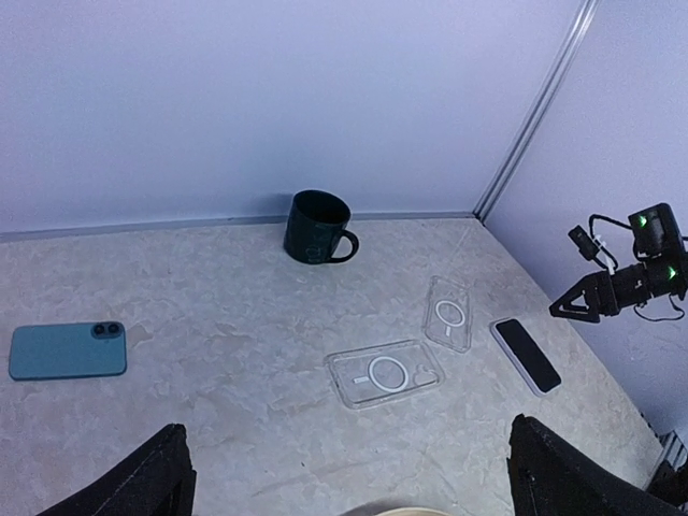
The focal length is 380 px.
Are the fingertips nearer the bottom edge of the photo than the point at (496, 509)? No.
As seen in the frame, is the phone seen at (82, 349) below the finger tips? No.
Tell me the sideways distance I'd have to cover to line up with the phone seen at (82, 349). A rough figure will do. Close to 29 cm to the left.
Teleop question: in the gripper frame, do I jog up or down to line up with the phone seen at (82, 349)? It's down.
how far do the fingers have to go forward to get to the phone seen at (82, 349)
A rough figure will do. The phone seen at (82, 349) is 21 cm ahead.
